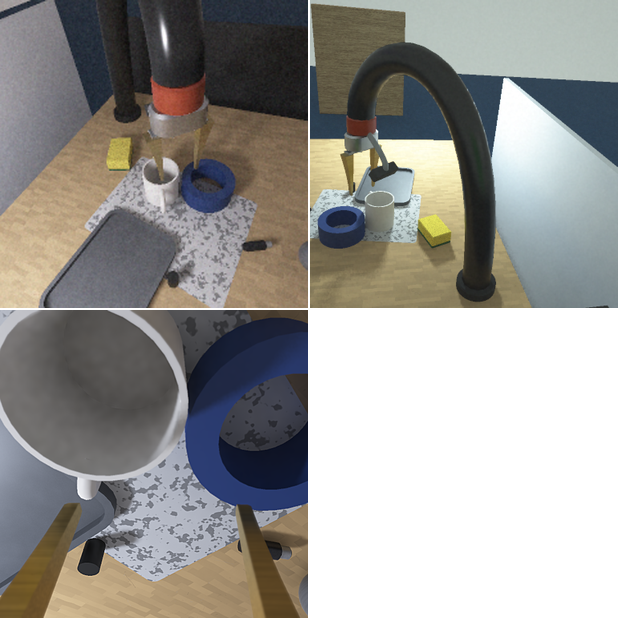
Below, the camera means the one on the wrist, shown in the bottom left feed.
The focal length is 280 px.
Is the separation between the mug and the tool tip below 20 cm?
=> yes
Is the separation between the cap and the tool tip below 30 cm?
=> yes
